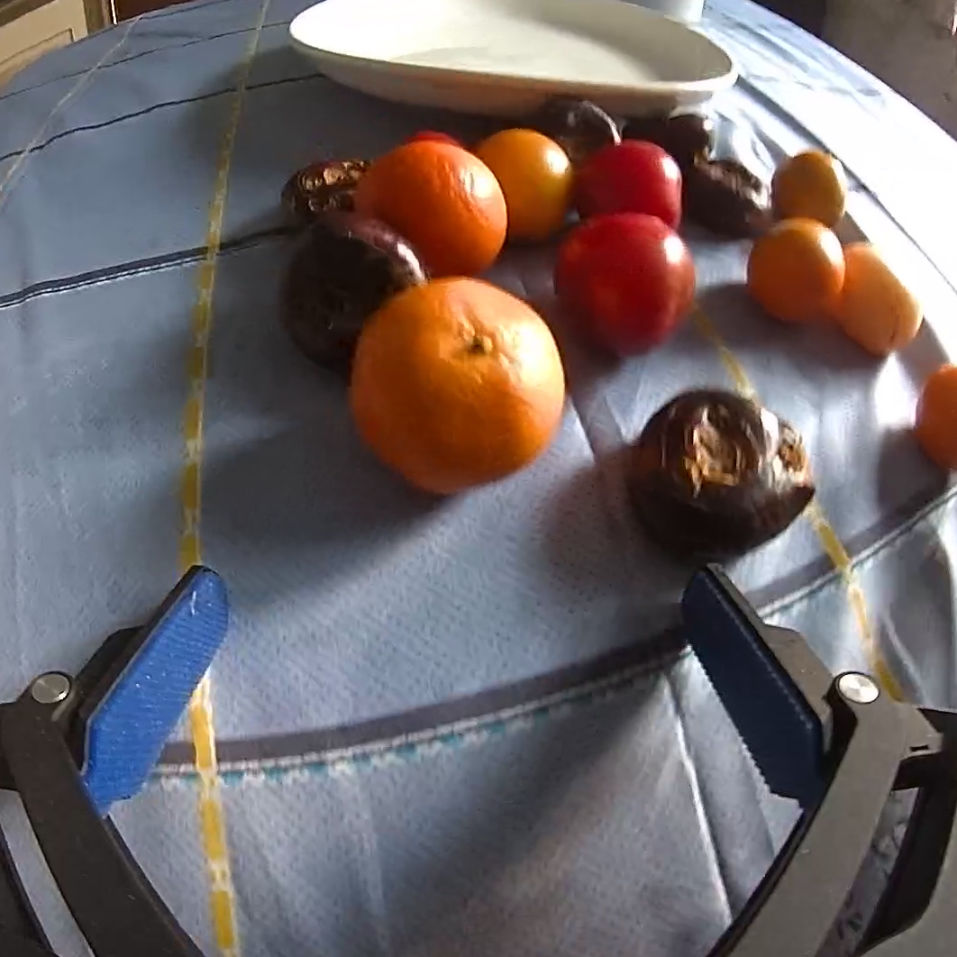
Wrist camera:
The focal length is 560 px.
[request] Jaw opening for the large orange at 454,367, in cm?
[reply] 4.5 centimetres or so.
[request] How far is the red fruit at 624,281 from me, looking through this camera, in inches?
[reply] It's about 5.3 inches away.
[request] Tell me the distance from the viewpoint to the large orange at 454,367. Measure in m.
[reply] Its depth is about 0.105 metres.
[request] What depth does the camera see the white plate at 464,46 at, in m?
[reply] 0.295 metres.
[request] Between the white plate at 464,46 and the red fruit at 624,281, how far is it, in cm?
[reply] My estimate is 26.0 centimetres.
